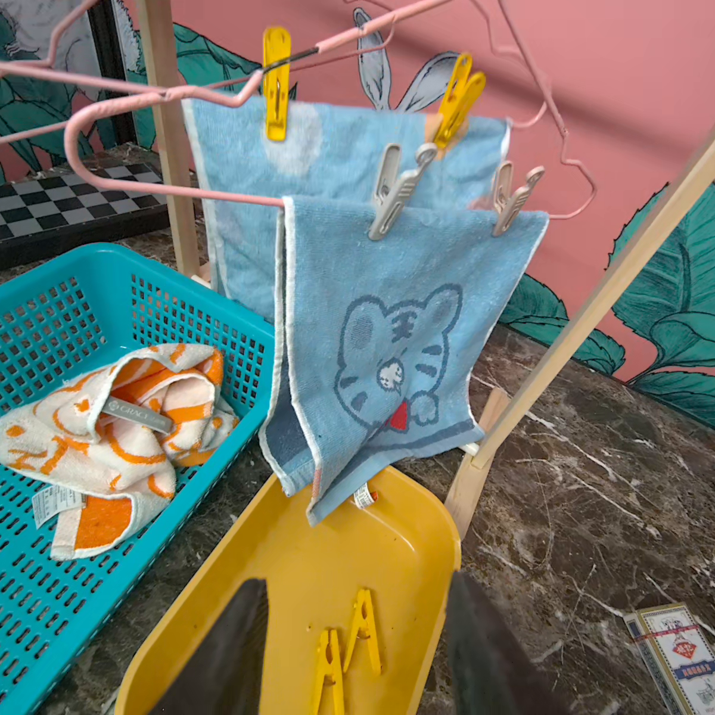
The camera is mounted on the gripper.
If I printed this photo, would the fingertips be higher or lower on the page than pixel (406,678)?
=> In the photo, the fingertips appear higher than pixel (406,678).
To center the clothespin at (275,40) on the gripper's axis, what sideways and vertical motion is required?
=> To center the clothespin at (275,40) on the tool axis, the gripper moves 49 mm to the left and 146 mm up.
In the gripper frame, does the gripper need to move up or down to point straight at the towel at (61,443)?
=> To aim directly at the towel at (61,443), the end effector must shift, in its own frame, down.
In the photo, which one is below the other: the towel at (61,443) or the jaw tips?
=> In the photo, the jaw tips are below the towel at (61,443).
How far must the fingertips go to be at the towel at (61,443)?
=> The towel at (61,443) sits 358 mm from the gripper's fingertips.
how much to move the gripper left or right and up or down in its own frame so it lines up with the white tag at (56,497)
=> In the gripper frame, pointing the fingers straight at the white tag at (56,497) calls for a shift of 249 mm to the left and 152 mm down.
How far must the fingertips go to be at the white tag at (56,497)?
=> The white tag at (56,497) sits 347 mm from the gripper's fingertips.
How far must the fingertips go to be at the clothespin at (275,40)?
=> The clothespin at (275,40) sits 284 mm from the gripper's fingertips.
